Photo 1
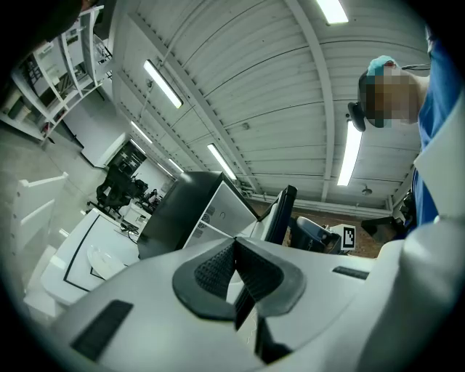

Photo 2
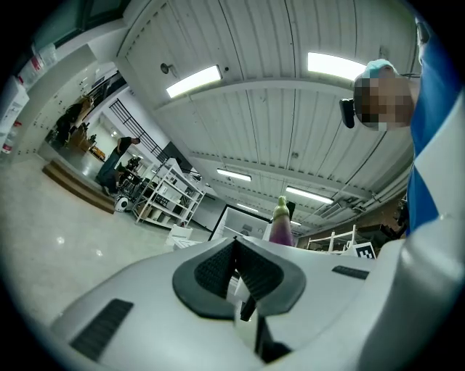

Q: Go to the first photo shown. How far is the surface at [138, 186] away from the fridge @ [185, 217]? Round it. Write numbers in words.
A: Three hundred twenty-nine centimetres
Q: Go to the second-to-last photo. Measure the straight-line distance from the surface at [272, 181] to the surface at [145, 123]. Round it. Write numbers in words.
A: Five hundred seven centimetres
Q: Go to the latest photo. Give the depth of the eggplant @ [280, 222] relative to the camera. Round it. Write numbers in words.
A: Nineteen centimetres
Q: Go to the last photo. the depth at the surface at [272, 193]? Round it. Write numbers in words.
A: Four hundred five centimetres
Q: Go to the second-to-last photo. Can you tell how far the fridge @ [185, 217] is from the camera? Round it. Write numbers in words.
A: Thirty-three centimetres
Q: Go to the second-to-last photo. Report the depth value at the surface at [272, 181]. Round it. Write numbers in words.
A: Three hundred eight centimetres
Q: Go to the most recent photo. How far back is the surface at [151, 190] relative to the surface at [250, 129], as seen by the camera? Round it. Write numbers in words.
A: One hundred fifteen centimetres
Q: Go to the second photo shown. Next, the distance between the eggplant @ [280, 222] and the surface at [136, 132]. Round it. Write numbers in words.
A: Seven hundred sixty-two centimetres
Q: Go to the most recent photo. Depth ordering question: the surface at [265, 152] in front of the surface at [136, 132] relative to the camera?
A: Yes
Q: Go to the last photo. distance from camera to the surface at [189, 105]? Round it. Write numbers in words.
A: Two hundred eight centimetres
